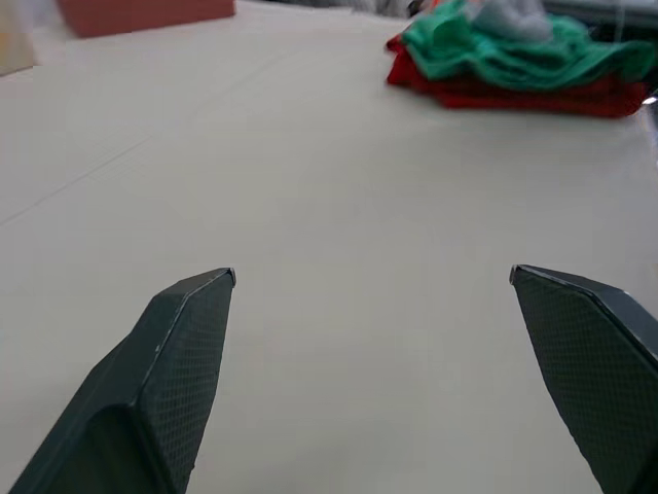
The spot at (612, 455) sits 7 cm from the camera.
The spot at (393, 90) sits 45 cm from the camera.
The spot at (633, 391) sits 6 cm from the camera.
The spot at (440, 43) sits 40 cm from the camera.
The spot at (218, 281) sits 9 cm from the camera.
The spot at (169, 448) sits 6 cm from the camera.
